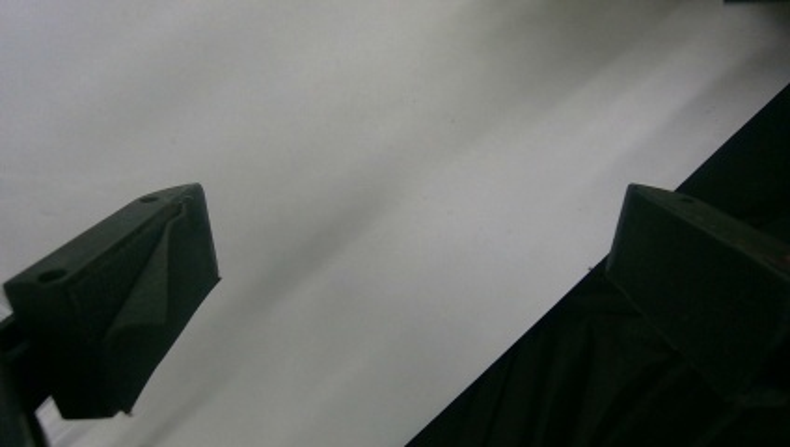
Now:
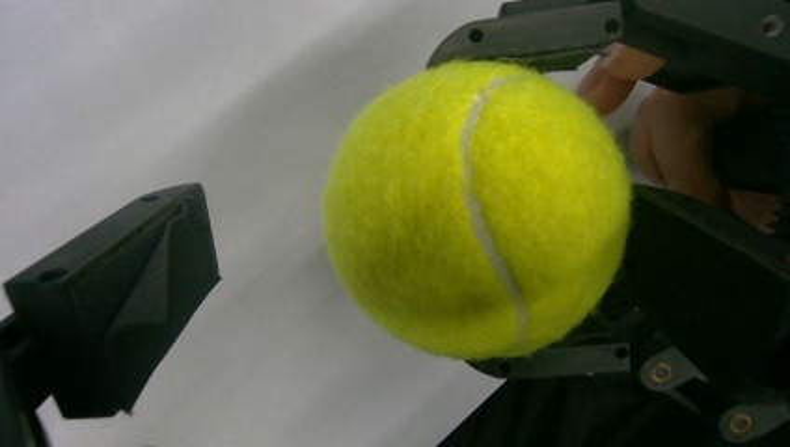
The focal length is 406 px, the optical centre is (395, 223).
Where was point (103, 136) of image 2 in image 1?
[141, 33]
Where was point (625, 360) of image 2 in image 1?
moved
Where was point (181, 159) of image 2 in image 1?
[219, 61]
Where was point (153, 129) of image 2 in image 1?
[191, 28]
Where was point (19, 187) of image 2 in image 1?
[55, 81]
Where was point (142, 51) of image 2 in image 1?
out of view
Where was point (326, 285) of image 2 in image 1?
[362, 203]
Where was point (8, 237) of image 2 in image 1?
[43, 134]
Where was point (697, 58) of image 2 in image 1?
moved
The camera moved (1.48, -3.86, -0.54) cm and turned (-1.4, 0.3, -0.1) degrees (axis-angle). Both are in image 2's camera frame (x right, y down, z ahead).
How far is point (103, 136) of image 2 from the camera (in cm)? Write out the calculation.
Match in image 1: (141, 33)
Lens distortion: small
Corrected for the turn = (141, 33) rotated by (1.4, -0.3, 0.1) degrees = (135, 20)
Disparity in y = 20 − 136 = -116 px
Pixels from centre = 20 − 223 = -203 px
Depth = (focal length × move down − pixels from centre × move ahead) ÷ disparity = (406 × (-3.86) − (-203) × (-0.54)) ÷ (-116) = (-1567.16 − 109.62) ÷ (-116) = -1676.78 ÷ (-116) = 14.5 cm
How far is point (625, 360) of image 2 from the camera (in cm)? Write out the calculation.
Match in image 1: it moved, so can't triangulate
Depth ≈ 10.7 cm
